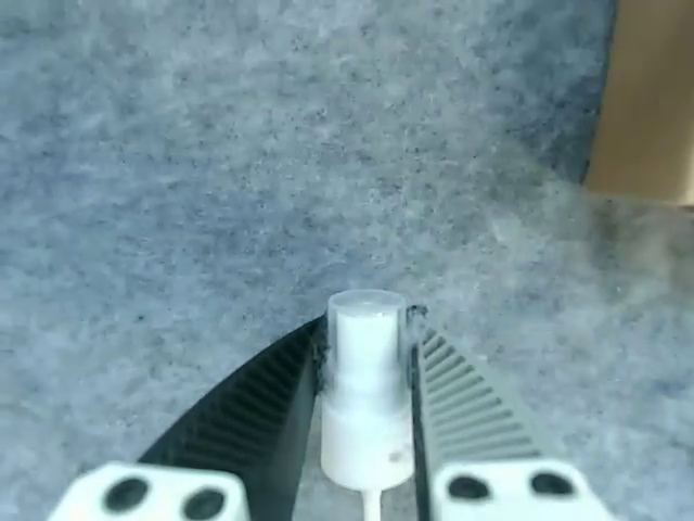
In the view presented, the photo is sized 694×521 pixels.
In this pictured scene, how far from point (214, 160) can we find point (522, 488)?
0.101 m

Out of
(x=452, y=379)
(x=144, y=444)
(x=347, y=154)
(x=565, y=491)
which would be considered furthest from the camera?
(x=144, y=444)

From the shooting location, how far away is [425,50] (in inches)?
4.73

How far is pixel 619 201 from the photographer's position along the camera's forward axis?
0.126m

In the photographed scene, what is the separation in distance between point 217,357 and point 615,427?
0.115 m

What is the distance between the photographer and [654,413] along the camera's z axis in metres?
0.139

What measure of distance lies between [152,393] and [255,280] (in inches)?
1.82

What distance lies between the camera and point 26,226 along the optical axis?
0.133 metres

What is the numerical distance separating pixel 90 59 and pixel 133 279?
57 mm

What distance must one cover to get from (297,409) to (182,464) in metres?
0.029

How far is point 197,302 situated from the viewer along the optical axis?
0.447 ft

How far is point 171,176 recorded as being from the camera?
129 mm

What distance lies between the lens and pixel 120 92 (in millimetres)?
125

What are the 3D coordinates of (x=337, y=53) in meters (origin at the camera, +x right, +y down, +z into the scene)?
(-0.002, -0.051, 0.121)

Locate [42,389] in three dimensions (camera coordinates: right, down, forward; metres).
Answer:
(-0.089, 0.038, 0.144)

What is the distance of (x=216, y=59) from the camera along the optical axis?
0.401 feet

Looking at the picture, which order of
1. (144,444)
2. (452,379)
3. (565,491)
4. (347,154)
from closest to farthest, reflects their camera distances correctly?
(565,491)
(452,379)
(347,154)
(144,444)

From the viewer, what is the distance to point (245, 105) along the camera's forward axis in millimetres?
124

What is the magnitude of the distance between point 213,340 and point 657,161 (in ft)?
0.376

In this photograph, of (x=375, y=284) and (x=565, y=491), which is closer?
(x=565, y=491)

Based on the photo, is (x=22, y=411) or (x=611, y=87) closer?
(x=611, y=87)

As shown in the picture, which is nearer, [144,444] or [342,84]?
[342,84]

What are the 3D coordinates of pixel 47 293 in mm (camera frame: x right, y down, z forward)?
(-84, 9, 137)
